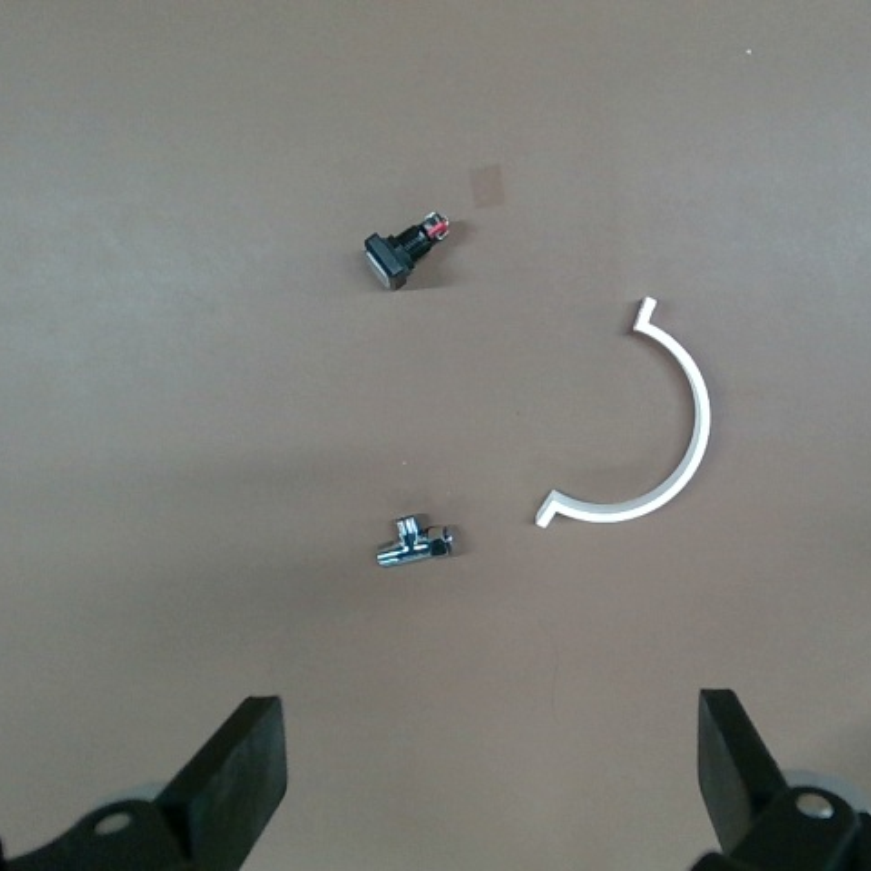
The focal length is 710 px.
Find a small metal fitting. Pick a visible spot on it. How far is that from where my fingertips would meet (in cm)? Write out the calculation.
Where the fingertips would meet: at (495, 709), depth ≈ 16.4 cm
Small metal fitting: at (414, 545), depth ≈ 56.1 cm
Forward = object depth − fingertip depth = 56.1 − 16.4 = 39.7 cm
Right of the fingertips ≈ -8.9 cm
Down from the fingertips ≈ 1.9 cm
Straight-line distance = √(forward² + right² + down²) = √(39.7² + (-8.9)² + 1.9²) = 40.7 cm
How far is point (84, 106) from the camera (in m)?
0.527
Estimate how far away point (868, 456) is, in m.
0.558
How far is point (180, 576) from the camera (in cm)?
58.5
